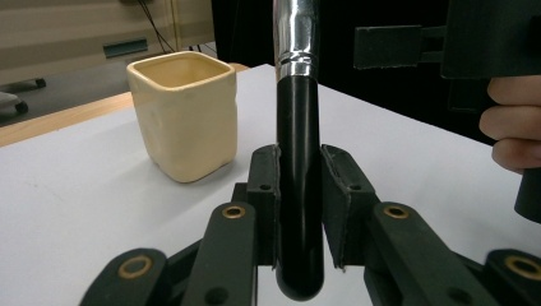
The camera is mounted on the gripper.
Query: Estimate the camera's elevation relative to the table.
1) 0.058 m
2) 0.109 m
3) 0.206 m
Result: 3
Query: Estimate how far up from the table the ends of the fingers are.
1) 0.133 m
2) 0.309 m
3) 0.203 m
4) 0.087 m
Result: 1
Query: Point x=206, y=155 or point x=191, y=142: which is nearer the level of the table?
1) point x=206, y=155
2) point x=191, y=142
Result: 1
